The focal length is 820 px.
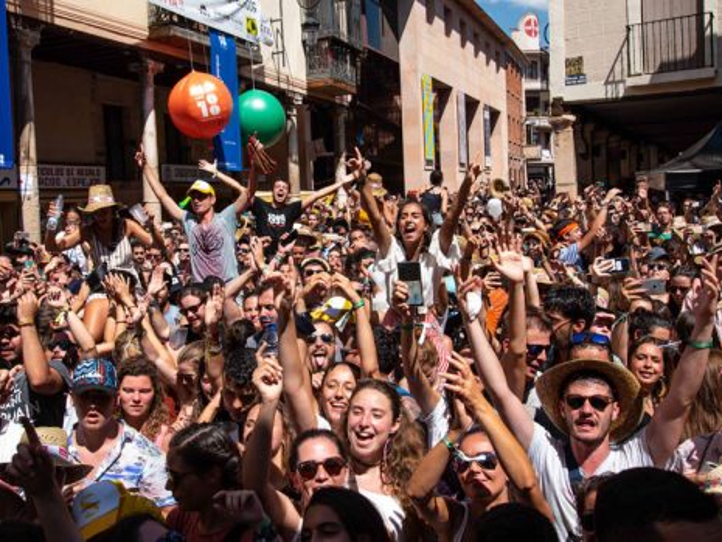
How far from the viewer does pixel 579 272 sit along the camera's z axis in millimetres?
7981

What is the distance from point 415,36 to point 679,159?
17143 mm

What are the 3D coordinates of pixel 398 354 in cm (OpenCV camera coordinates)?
(23, 52, 506)

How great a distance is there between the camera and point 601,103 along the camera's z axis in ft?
69.1

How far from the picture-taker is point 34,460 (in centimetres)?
249

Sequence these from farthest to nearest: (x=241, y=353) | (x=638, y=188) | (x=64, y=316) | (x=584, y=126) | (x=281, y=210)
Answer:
(x=584, y=126)
(x=638, y=188)
(x=281, y=210)
(x=64, y=316)
(x=241, y=353)

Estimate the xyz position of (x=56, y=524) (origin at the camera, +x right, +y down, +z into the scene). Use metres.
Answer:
(-0.93, 0.78, 2.48)

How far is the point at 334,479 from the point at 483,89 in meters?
41.3

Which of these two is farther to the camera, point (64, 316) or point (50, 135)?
point (50, 135)

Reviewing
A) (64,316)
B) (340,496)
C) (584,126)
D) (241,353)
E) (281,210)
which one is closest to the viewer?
(340,496)

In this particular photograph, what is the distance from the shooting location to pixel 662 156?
1749 inches

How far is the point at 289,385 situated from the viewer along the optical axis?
143 inches

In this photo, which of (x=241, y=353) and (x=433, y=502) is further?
(x=241, y=353)

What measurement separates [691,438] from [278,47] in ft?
73.0

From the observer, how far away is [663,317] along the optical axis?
512 cm

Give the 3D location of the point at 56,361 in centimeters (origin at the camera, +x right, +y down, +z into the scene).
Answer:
(-187, 55, 498)

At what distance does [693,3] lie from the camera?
1965cm

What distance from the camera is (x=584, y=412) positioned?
3.20 meters

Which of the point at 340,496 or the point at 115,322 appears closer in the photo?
the point at 340,496

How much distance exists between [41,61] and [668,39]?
14791 millimetres

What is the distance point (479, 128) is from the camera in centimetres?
4183

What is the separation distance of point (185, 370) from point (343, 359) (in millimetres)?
984

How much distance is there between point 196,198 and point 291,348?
3.59 meters
